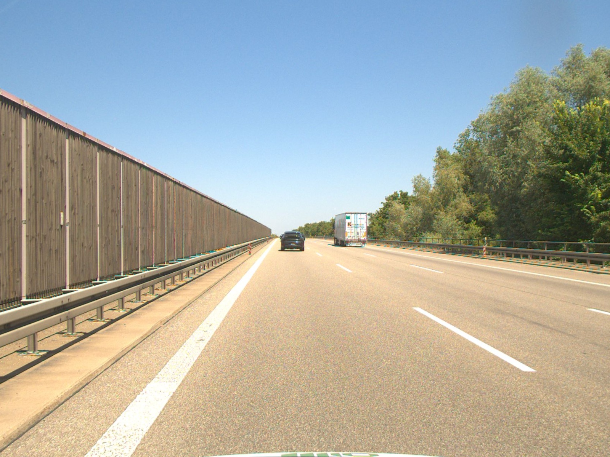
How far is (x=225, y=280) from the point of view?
19714 mm

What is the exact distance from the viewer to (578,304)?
14.4 m

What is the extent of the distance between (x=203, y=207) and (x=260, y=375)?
26.0m

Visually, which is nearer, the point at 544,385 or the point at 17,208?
the point at 544,385

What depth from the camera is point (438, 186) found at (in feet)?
239

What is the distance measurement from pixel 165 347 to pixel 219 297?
644 cm

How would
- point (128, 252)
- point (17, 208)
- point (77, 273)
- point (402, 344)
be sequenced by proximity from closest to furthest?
1. point (402, 344)
2. point (17, 208)
3. point (77, 273)
4. point (128, 252)

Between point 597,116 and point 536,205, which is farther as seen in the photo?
point 536,205

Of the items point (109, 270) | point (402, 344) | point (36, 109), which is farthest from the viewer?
point (109, 270)

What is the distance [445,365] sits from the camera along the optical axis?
7.41 meters

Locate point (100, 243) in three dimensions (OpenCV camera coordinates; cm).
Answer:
(-456, 32, 1364)

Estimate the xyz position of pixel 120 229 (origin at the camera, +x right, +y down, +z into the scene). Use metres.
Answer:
(-4.61, 0.02, 15.28)

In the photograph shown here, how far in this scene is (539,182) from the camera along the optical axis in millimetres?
40503

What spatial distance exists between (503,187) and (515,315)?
36872 millimetres

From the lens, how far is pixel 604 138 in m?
35.8

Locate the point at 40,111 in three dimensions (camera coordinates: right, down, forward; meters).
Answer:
(-4.45, -1.89, 10.30)

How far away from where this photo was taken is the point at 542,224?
4119 cm

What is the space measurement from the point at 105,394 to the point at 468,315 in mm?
8047

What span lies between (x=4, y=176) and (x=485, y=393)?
281 inches

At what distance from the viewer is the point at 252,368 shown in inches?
278

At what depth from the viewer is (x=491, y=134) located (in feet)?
162

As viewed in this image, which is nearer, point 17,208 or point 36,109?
point 17,208

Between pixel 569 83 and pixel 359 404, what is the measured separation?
44997 mm
